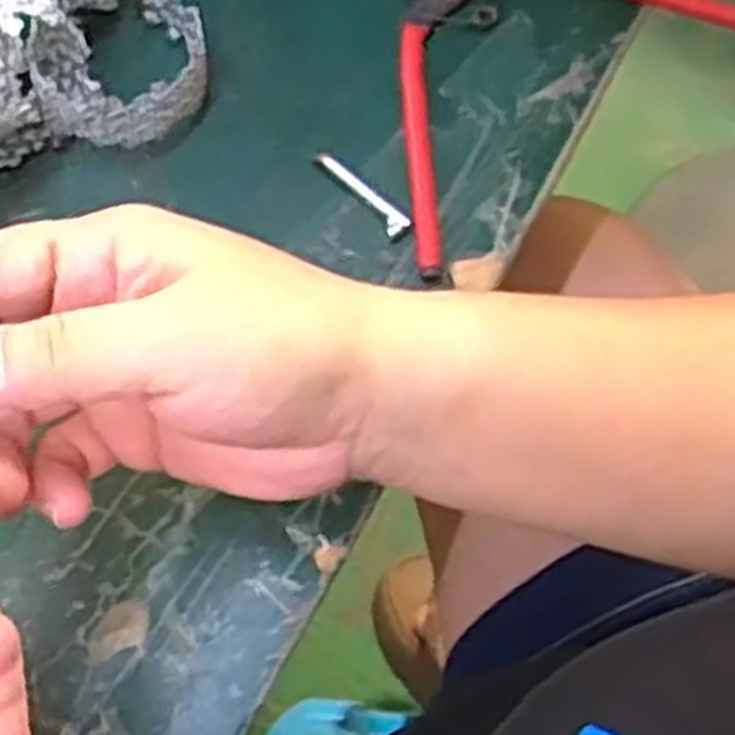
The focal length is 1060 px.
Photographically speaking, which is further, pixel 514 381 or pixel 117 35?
pixel 117 35

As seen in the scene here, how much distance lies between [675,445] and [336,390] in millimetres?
93

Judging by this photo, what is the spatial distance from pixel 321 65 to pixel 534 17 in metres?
0.083

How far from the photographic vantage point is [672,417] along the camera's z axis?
280 millimetres

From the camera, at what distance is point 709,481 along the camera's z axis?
289mm

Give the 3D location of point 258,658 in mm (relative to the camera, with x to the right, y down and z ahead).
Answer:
(-34, 90, 328)

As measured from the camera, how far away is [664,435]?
0.924 feet

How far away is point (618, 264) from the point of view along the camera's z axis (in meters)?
0.511

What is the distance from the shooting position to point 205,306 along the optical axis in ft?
0.776

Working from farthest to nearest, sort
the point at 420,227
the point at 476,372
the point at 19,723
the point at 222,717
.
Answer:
the point at 420,227, the point at 222,717, the point at 476,372, the point at 19,723

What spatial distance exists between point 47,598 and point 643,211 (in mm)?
950

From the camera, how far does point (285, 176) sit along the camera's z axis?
381 millimetres

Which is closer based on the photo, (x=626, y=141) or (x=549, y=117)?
(x=549, y=117)

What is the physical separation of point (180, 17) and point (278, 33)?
0.040 m

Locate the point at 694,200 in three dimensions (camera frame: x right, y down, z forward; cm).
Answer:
(33.1, -17.1, 112.6)

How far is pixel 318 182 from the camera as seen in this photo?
38.0cm

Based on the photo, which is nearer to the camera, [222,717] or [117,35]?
[222,717]

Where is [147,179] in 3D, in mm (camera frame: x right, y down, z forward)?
(-79, -68, 377)

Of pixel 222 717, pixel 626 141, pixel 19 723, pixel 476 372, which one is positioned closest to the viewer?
pixel 19 723

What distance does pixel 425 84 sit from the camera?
39.5 centimetres

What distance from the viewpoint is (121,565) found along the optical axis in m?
0.330

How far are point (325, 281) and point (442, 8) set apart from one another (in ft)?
0.612

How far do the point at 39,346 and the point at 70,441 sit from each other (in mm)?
57
